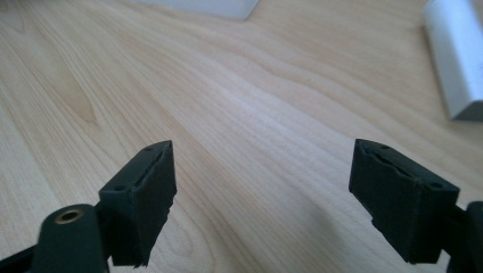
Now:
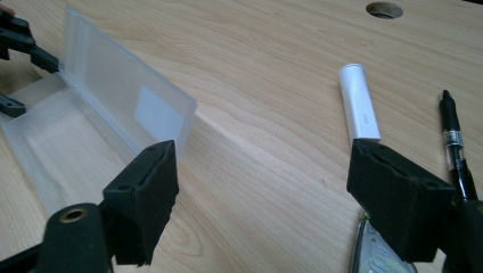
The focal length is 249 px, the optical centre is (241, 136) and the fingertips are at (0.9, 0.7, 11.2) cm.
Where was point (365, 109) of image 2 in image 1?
[480, 56]
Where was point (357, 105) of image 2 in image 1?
[464, 50]
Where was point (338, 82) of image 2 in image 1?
[423, 21]
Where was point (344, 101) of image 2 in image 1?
[434, 48]
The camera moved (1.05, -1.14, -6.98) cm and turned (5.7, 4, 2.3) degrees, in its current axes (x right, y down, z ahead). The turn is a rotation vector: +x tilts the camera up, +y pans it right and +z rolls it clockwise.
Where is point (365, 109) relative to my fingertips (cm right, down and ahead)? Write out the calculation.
Same point in image 1: (480, 56)
Lens distortion: small
Without the rotation = (480, 56) rotated by (-5.7, -4, -2.3) degrees = (440, 78)
Shift in x = 440 − 365 = 75 px
Pixels from centre = 440 − 241 = 199 px
Depth = (focal length × move right − pixels from centre × move ahead) / shift = (249 × 1.05 − 199 × (-6.98)) / 75 = (261.45 − (-1389.02)) / 75 = 1650.47 / 75 = 22.0 cm
Right of the camera = (x − centre x) × depth / focal length = (365 − 241) × 22.0 / 249 = 11.0 cm
Down from the camera = (y − centre y) × depth / focal length = (109 − 136) × 22.0 / 249 = -2.4 cm
Offset = (right, down, depth) − fingertips = (11.0, -2.4, 22.0) − (0.9, 0.7, 11.2) = (10.1, -3.1, 10.8) cm
Between the fingers? no
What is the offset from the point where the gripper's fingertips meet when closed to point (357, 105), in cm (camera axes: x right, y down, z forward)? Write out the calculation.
Same point in image 1: (464, 50)
Lens distortion: small
Without the rotation = (464, 50) rotated by (-5.7, -4, -2.3) degrees = (426, 73)
Shift in x = 426 − 357 = 69 px
Pixels from centre = 426 − 241 = 185 px
Depth = (focal length × move right − pixels from centre × move ahead) / shift = (249 × 1.05 − 185 × (-6.98)) / 69 = (261.45 − (-1291.3)) / 69 = 1552.75 / 69 = 22.5 cm
Right of the camera = (x − centre x) × depth / focal length = (357 − 241) × 22.5 / 249 = 10.5 cm
Down from the camera = (y − centre y) × depth / focal length = (105 − 136) × 22.5 / 249 = -2.8 cm
Offset = (right, down, depth) − fingertips = (10.5, -2.8, 22.5) − (0.9, 0.7, 11.2) = (9.6, -3.5, 11.3) cm
Between the fingers? no
